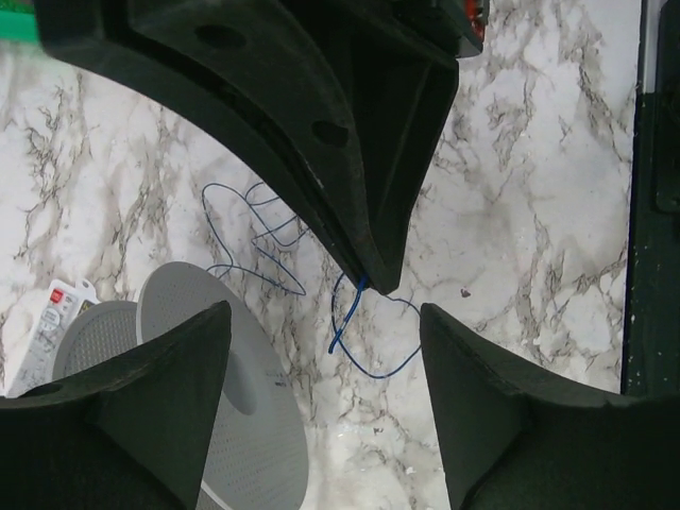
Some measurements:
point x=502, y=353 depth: 9.5 cm
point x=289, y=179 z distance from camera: 11.3 cm
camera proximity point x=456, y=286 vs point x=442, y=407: point x=442, y=407
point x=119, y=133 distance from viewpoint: 45.2 cm
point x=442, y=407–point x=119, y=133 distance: 46.8 cm
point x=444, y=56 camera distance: 12.2 cm
